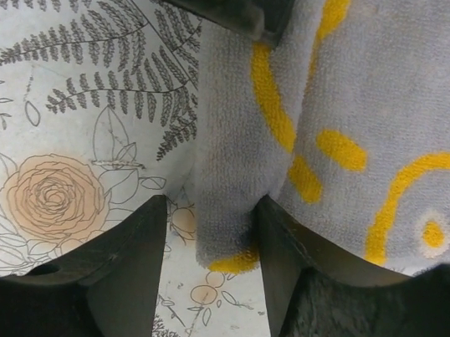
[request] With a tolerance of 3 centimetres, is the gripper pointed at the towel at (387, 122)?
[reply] no
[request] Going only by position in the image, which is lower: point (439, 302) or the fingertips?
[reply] point (439, 302)
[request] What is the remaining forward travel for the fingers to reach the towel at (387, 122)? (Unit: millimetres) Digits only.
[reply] 19
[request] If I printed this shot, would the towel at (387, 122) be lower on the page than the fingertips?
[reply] no
